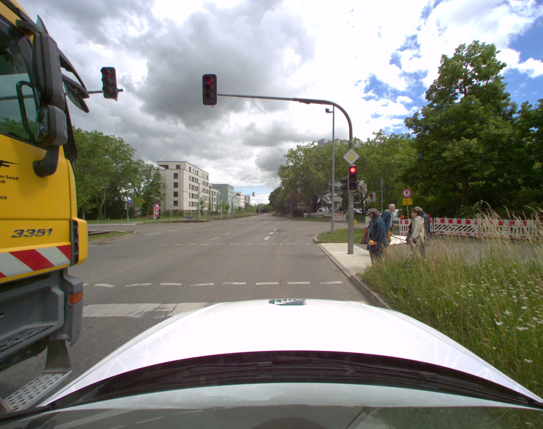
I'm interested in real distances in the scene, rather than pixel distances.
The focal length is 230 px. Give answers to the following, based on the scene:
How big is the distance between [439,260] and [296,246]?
22.5 ft

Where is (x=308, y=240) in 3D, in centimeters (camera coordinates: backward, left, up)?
(-1222, -203, -138)

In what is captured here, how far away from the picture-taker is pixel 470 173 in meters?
14.2

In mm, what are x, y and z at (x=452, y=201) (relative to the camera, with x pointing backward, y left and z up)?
(-17487, -14581, 993)

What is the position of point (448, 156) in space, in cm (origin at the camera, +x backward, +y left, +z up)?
(-1188, -972, 312)

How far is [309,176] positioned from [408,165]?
88.3ft

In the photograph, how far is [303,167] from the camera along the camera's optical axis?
136 ft

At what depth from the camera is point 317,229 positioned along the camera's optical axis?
63.2 ft

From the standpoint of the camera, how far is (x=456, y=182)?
588 inches

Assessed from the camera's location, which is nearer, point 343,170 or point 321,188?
point 343,170

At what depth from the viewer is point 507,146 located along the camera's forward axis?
12.0m

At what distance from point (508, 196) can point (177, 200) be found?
245 ft

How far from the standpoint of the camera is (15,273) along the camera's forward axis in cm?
148

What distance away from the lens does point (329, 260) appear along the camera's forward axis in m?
6.98

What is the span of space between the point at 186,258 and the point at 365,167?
110ft

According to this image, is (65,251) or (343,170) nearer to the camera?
(65,251)

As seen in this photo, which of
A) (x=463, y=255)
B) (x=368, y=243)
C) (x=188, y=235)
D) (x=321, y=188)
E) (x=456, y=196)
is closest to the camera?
(x=463, y=255)

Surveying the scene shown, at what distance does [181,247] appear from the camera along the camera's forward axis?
35.1 feet

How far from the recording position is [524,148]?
1314 centimetres

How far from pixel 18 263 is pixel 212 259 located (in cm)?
632

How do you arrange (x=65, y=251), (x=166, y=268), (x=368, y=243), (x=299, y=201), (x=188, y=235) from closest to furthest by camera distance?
1. (x=65, y=251)
2. (x=368, y=243)
3. (x=166, y=268)
4. (x=188, y=235)
5. (x=299, y=201)

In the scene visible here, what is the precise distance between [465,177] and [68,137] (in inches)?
765

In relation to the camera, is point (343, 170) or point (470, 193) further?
point (343, 170)
